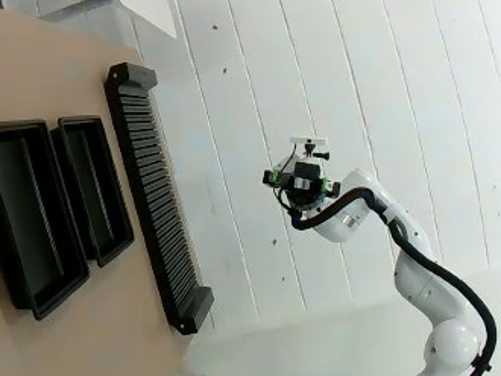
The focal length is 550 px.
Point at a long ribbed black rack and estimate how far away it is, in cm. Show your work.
Pixel: (157, 202)
Endpoints: (124, 62), (195, 332)
Size in the image = sqrt((195 - 124)**2 + (332 - 62)**2) = 279 px
Physical size ~ 47.5 cm
Distance = focal length * physical size / size in the image = 550 * 47.5 / 279 = 93.6 cm
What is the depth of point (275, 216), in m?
2.095
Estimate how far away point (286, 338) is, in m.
2.100
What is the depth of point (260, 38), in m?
1.984
